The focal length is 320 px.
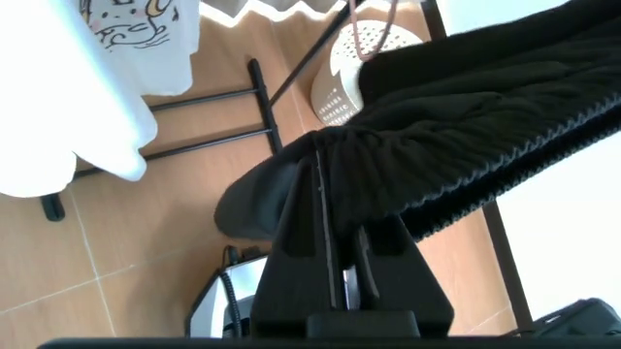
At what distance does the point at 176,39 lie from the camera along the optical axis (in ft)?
1.891

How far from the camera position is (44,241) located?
3.140 ft

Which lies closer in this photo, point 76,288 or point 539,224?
point 76,288

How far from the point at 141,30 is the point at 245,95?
749 millimetres

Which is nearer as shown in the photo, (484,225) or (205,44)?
(205,44)

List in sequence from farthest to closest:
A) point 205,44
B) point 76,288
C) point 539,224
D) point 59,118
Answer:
point 539,224 → point 205,44 → point 76,288 → point 59,118

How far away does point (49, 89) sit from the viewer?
1.038 ft

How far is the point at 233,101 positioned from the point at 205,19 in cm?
33.5

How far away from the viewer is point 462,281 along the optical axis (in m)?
1.530

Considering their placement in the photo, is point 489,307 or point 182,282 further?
point 489,307

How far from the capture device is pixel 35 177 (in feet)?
1.118

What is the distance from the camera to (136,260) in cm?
104.0

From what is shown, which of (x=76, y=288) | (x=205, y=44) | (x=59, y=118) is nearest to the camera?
(x=59, y=118)

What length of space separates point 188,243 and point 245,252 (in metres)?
0.202

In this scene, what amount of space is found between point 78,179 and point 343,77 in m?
0.915

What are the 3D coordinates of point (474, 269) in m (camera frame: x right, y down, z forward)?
(0.822, 0.488, 1.569)

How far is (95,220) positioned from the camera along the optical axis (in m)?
1.014

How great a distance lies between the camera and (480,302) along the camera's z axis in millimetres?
1552

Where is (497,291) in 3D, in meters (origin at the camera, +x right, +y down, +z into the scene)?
(0.956, 0.609, 1.603)

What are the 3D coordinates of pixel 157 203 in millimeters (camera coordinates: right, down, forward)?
(-524, 106, 1086)

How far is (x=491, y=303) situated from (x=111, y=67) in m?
1.835

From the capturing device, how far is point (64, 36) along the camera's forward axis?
30.9cm

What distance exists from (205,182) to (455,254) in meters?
1.212
